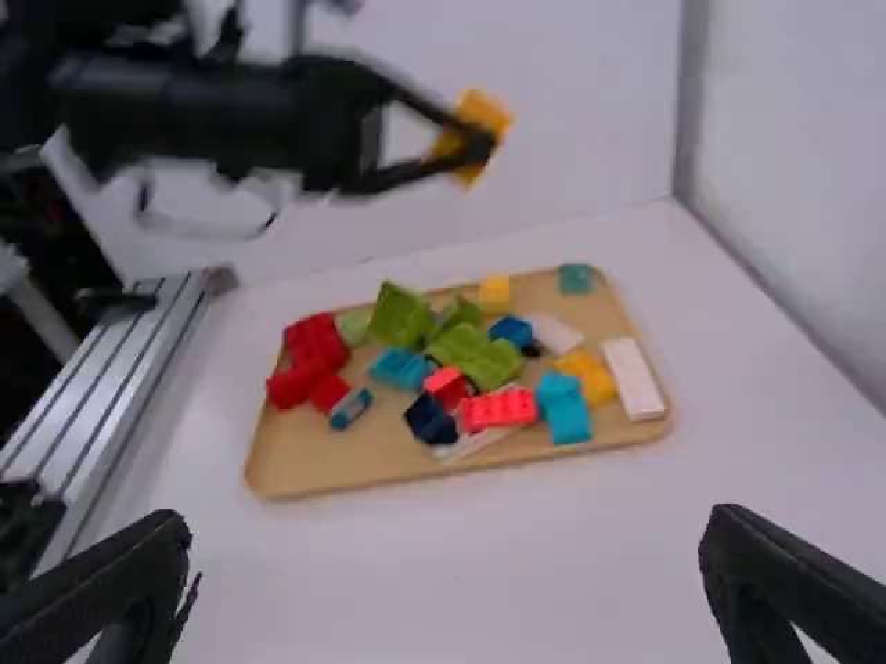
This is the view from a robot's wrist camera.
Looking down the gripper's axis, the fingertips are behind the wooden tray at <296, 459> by 13.0 in.
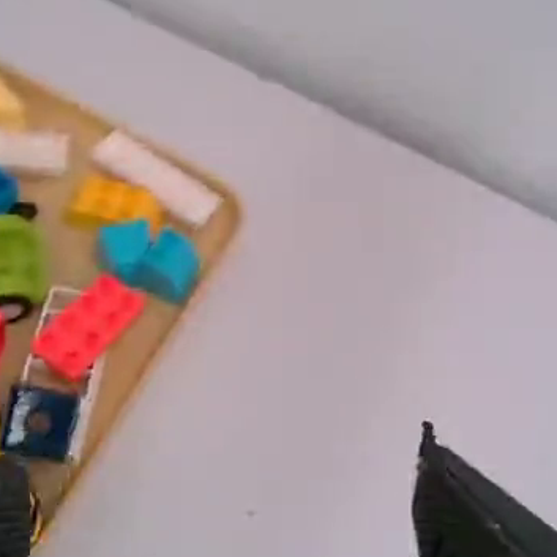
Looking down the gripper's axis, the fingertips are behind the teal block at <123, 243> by 10.7 in.
